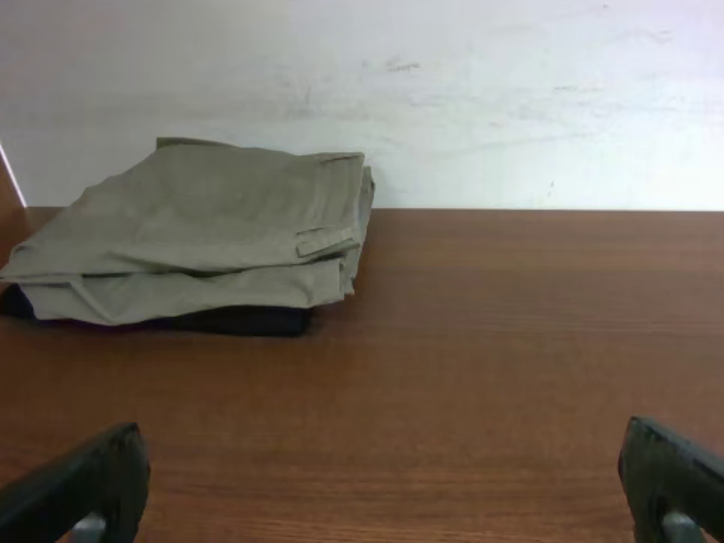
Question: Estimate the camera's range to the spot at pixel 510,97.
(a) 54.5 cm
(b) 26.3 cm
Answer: a

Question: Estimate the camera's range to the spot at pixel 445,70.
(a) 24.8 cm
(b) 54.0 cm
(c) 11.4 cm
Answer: b

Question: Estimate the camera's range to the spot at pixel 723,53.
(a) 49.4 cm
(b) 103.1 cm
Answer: a

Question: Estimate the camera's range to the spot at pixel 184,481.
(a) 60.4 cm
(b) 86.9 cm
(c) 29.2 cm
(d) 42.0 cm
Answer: c

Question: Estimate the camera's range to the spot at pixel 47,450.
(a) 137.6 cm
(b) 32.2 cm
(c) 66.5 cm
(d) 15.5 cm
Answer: b

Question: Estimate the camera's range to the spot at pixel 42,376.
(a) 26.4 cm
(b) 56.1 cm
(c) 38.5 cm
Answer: c

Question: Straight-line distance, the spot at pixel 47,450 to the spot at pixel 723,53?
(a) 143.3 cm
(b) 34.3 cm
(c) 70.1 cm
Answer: c

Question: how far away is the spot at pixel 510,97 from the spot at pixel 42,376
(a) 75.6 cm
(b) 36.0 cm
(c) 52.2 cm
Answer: c

